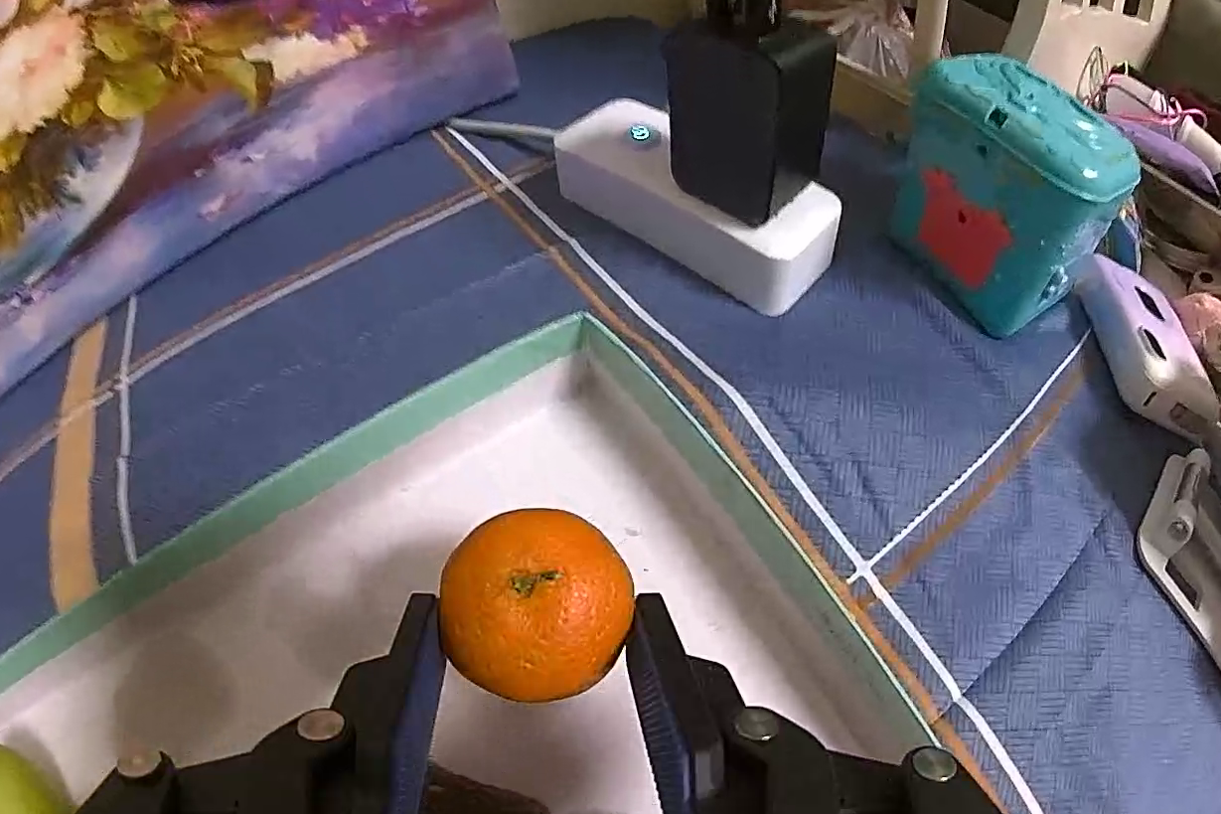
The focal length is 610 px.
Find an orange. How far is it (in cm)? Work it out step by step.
Location: (534, 589)
Edge pixels: (439, 605), (632, 605)
Span in pixels = 632 - 439 = 193 px
Physical span ≈ 3.6 cm
Depth = focal length × physical span / span in pixels = 610 × 3.6 / 193 = 11.4 cm
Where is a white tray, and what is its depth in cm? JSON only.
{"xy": [231, 630], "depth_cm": 16.8}
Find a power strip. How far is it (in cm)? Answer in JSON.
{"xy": [612, 159], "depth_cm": 21.7}
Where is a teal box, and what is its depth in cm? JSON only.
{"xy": [1015, 182], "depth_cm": 13.4}
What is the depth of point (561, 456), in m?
0.179
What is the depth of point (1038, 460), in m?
0.151
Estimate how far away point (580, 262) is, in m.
0.227
